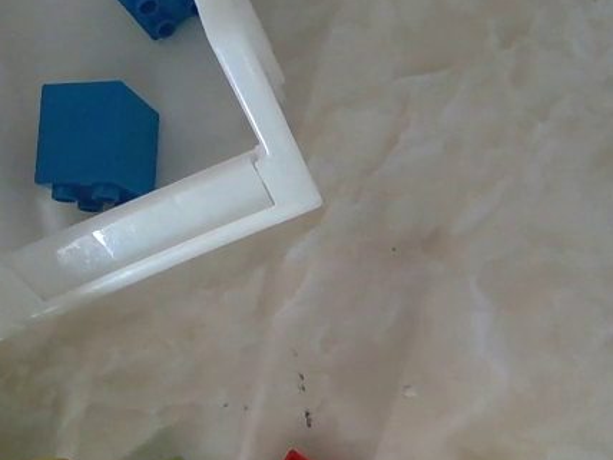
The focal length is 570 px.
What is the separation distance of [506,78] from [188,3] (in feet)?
0.436

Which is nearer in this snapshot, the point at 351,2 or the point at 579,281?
the point at 579,281

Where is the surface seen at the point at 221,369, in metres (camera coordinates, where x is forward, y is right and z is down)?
(0.224, -0.034, 0.055)

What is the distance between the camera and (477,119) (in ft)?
0.728

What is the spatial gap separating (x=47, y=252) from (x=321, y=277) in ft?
0.320

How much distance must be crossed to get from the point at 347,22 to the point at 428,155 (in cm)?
6.8

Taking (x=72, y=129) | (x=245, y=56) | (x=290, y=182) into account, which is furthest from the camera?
(x=72, y=129)

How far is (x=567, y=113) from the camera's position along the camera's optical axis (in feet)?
0.704

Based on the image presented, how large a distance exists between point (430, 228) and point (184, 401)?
11.9cm

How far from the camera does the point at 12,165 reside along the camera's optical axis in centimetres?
23.9

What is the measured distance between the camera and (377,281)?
218 mm

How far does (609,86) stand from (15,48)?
0.255 metres

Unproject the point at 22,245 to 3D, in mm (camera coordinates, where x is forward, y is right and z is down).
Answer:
(219, -106, 6)

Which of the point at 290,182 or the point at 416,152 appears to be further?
the point at 416,152

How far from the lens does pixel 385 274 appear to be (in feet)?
0.714

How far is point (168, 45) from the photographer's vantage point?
0.254 metres

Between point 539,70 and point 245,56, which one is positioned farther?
point 539,70

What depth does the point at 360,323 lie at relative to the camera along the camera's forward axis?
0.216 m

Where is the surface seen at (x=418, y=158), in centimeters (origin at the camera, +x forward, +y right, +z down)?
(22.4, 4.5, -2.8)

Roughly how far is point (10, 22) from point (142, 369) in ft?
0.553

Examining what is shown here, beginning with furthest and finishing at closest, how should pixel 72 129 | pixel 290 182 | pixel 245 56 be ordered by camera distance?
pixel 72 129
pixel 290 182
pixel 245 56

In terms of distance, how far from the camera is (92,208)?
9.29 inches

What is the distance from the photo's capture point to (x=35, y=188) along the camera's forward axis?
248mm
